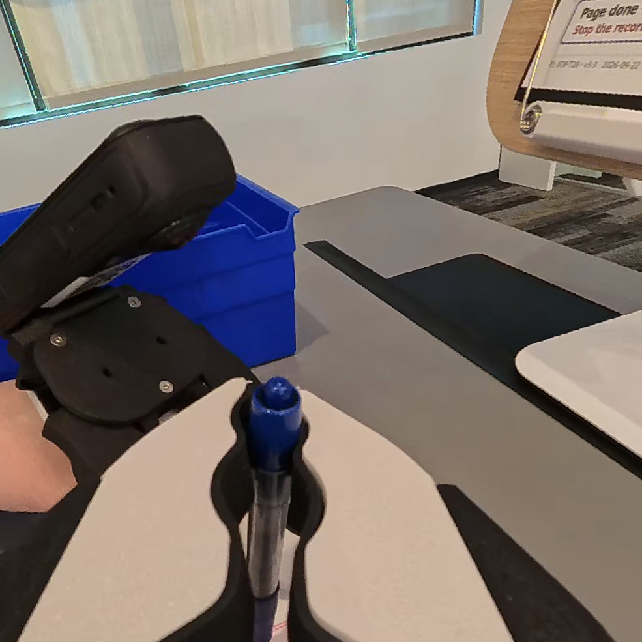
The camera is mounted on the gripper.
[request] Tell me which of the spot at (347,285) and the spot at (437,435) is more distant from the lens.
[reply] the spot at (347,285)
[request] Seen from the camera, which is farther off, the spot at (300,308) or the spot at (262,88)?
[reply] the spot at (262,88)
[request] How far off is the spot at (90,103) from whoever took this picture?
[reply] 2.575m
